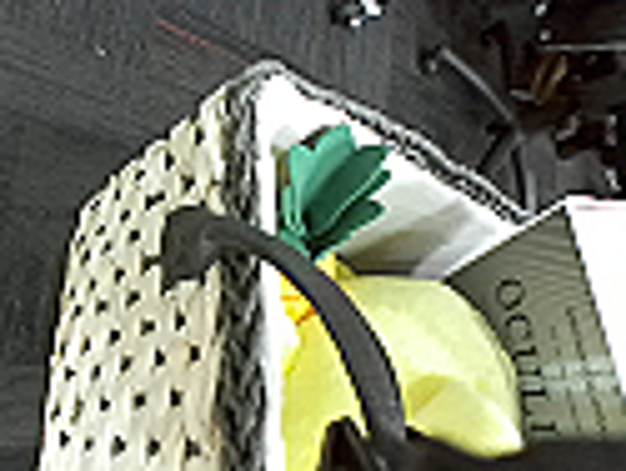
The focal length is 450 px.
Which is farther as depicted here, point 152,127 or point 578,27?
point 578,27

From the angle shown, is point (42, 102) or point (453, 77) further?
point (453, 77)

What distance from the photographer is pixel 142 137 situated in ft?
2.38

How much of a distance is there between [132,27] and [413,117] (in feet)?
2.52

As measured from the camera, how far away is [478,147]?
1477mm

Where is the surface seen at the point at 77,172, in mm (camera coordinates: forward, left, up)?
(647, 351, 94)

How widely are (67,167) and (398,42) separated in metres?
0.92

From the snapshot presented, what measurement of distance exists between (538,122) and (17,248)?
129.9 centimetres

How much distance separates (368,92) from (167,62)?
53.0 centimetres

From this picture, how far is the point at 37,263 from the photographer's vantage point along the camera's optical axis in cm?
60.0

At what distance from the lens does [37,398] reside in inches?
23.12

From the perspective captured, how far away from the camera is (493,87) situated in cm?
129.5

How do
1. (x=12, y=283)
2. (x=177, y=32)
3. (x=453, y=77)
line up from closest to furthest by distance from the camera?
(x=12, y=283) < (x=177, y=32) < (x=453, y=77)

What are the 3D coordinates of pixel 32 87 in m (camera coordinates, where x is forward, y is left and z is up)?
(0.614, 0.399, 0.211)

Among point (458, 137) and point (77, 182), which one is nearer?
point (77, 182)

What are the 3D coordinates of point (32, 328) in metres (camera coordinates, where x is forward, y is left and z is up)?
(0.589, 0.388, -0.128)

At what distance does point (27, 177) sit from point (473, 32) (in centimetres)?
140.0

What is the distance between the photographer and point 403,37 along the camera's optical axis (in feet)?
4.07

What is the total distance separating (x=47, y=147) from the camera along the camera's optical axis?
0.62m

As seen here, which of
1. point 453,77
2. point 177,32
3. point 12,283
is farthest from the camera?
point 453,77

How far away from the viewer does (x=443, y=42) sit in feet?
4.50

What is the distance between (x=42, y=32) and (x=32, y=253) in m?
0.32

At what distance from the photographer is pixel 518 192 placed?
4.913 ft
